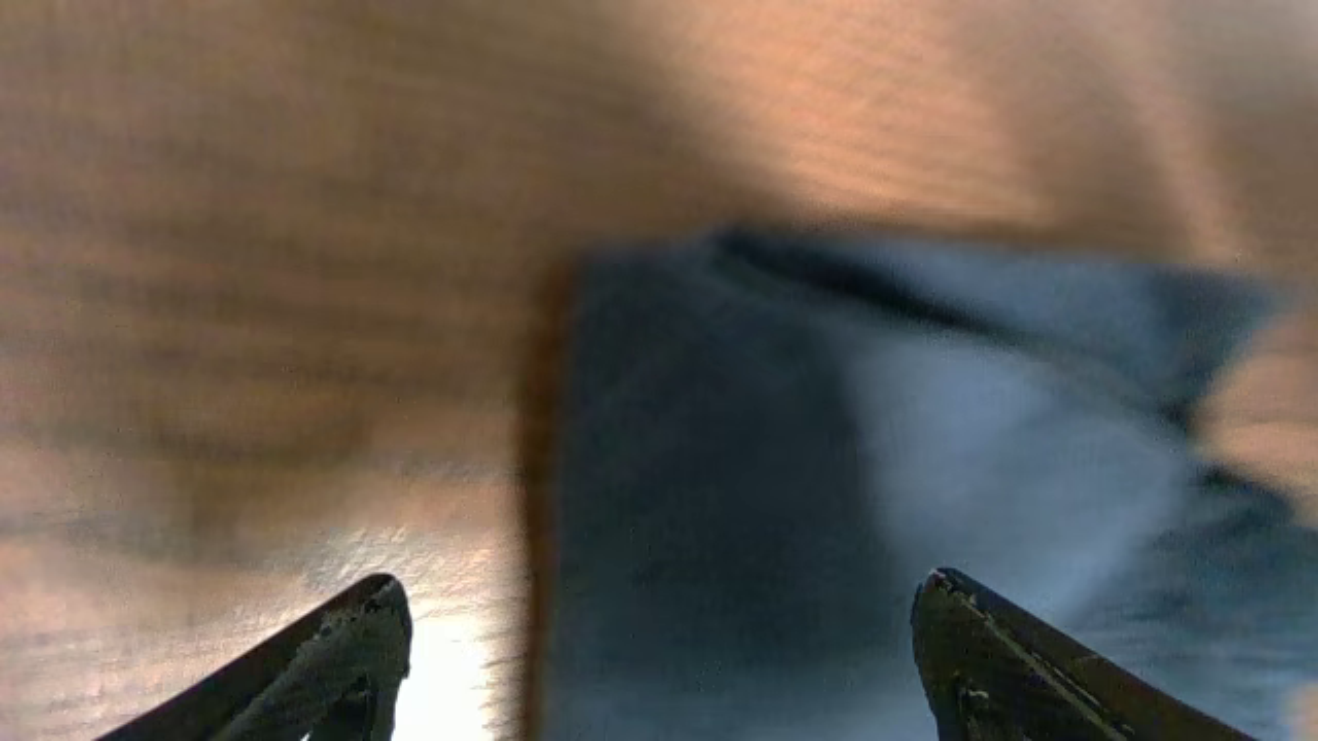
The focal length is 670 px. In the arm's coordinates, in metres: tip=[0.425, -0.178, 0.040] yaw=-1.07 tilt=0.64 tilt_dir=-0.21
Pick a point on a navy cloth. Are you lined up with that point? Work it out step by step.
Navy cloth: at (872, 410)
Where the gripper would land if lowered straight down: (555, 535)
Gap right in the picture ≈ 0.083 m
Gap up in the picture ≈ 0.025 m
Picture right, in the arm's axes = (cos(yaw), sin(yaw)) = (cos(-1.07), sin(-1.07)) = (0.480, -0.877)
Picture up, in the arm's axes = (-sin(yaw), cos(yaw)) = (0.877, 0.480)
Move = gap right × picture right + gap up × picture up = 0.083 × (0.480, -0.877) + 0.025 × (0.877, 0.480) = (0.062, -0.061) m
Target = tip + move = (0.425, -0.178) + (0.062, -0.061) = (0.487, -0.239) m
Distance to move = √(0.062² + (-0.061)²) = 0.087 m
Lined up (within 0.02 m)? 0.087 ≥ 0.02, so no
